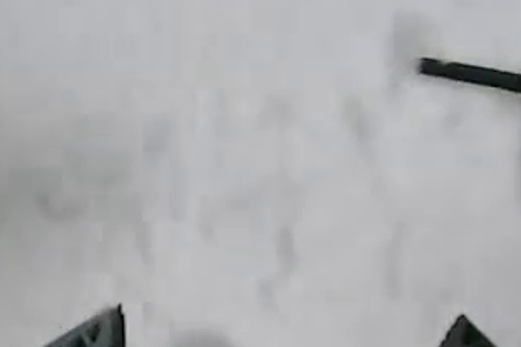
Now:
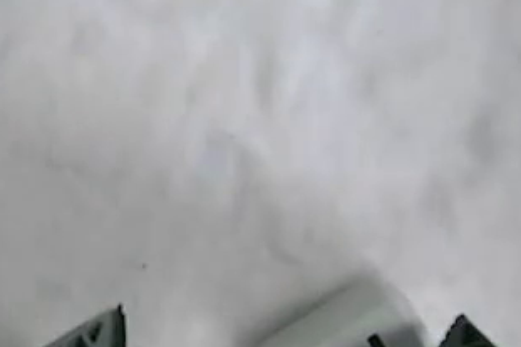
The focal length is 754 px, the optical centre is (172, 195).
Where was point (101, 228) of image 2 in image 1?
out of view
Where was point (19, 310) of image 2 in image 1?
out of view
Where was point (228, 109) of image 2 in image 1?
[112, 261]
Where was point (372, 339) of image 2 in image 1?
out of view
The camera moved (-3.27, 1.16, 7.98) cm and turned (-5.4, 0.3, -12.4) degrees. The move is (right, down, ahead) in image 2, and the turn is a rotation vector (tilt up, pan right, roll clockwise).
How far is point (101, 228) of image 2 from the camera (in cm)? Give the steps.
Same point in image 1: out of view, so can't triangulate
Depth ≈ 15.8 cm
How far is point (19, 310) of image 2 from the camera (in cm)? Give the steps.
Same point in image 1: out of view, so can't triangulate
Depth ≈ 15.9 cm
